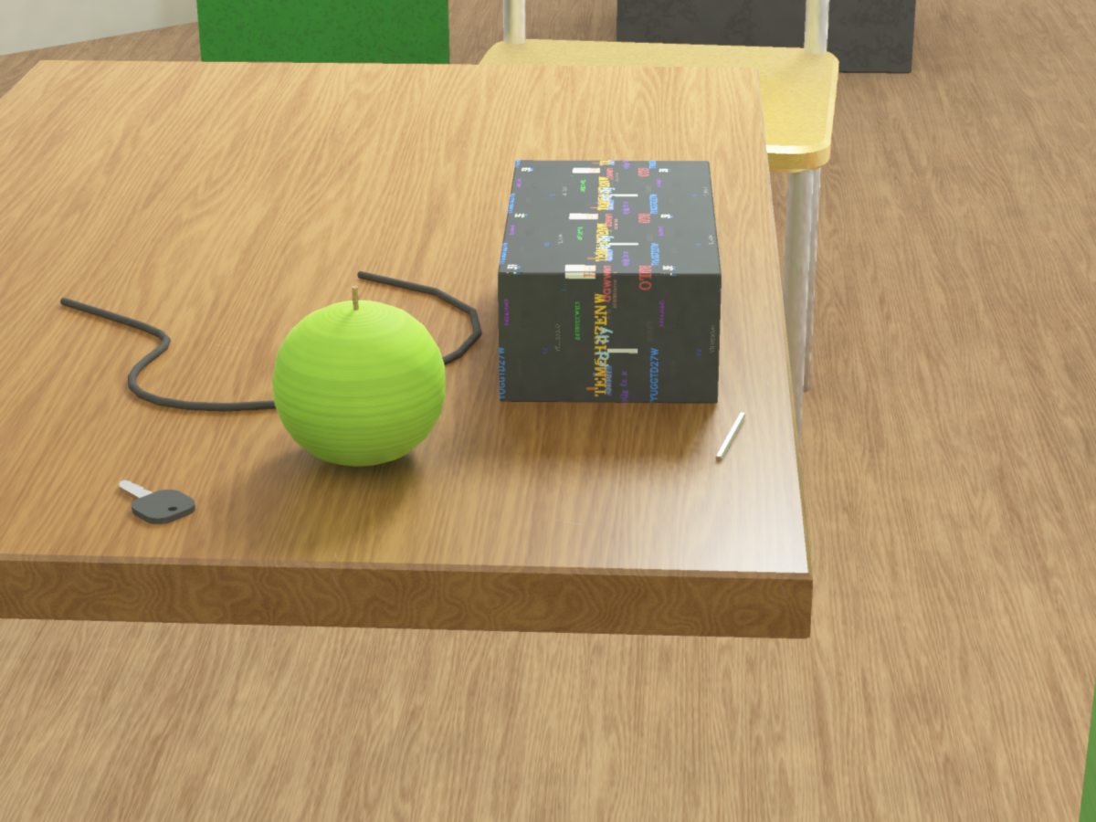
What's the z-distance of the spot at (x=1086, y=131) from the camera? 3.889 m
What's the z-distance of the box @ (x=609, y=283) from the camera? 0.955 m
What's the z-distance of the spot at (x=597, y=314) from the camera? 0.962 m
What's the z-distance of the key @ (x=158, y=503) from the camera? 0.884 m
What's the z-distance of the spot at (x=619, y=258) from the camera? 0.971 m
